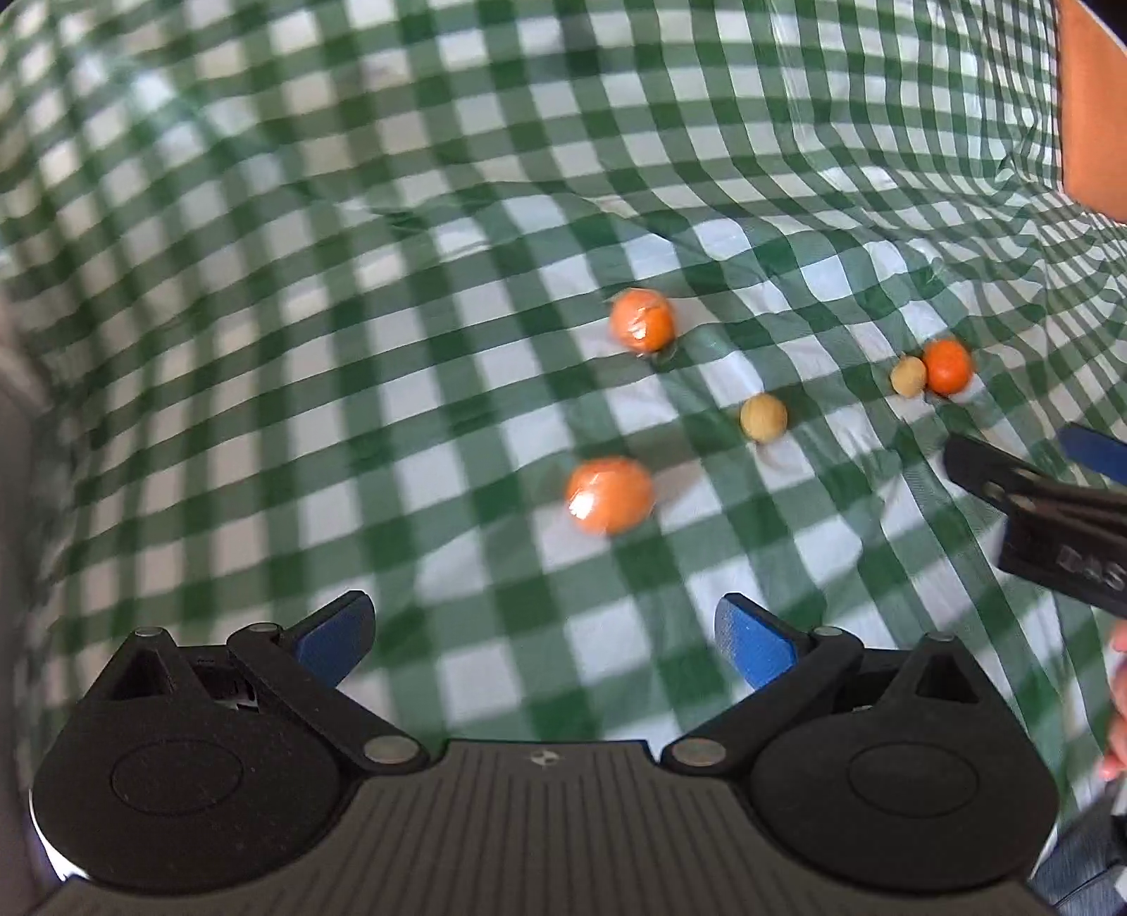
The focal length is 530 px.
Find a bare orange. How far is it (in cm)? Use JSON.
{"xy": [948, 365], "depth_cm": 26.7}
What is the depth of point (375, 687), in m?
0.219
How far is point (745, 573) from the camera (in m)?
0.236
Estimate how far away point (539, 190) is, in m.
0.333
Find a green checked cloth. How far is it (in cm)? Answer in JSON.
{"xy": [282, 282], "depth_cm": 34.0}
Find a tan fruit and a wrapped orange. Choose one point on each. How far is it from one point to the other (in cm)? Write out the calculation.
Tan fruit: at (763, 417), depth ≈ 26.4 cm
Wrapped orange: at (609, 494), depth ≈ 23.8 cm
Difference across the image ≈ 9.6 cm
Depth difference = 26.4 − 23.8 = 2.6 cm
Total distance = √(difference across the image² + depth difference²) = √(9.6² + 2.6²) = 9.9 cm
